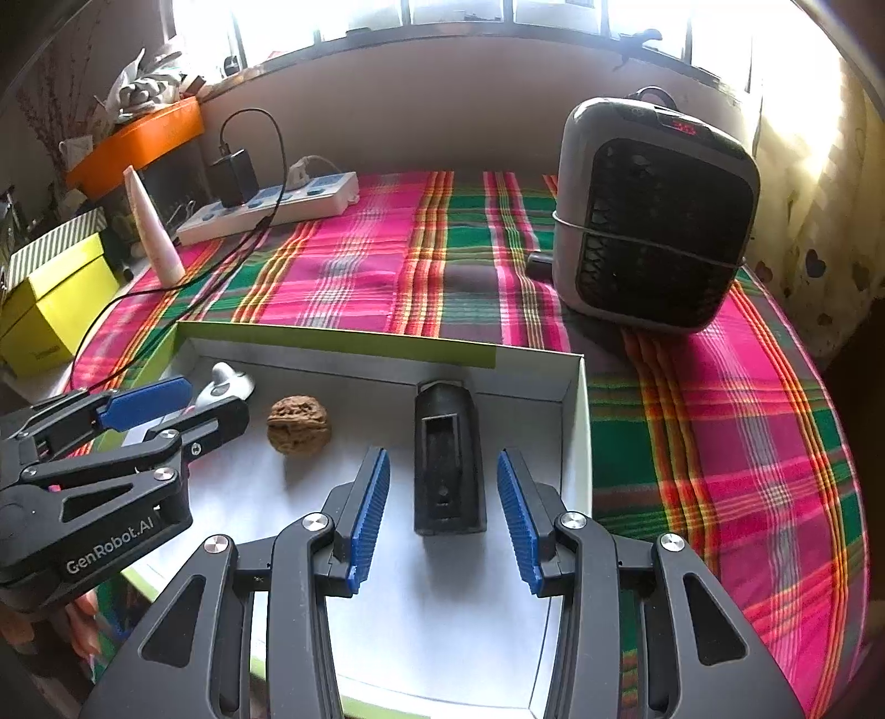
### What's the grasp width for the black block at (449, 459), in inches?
1.0in

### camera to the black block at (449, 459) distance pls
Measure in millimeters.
124mm

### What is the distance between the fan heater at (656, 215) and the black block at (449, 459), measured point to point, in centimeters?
14.9cm

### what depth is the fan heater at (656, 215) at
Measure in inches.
5.1in

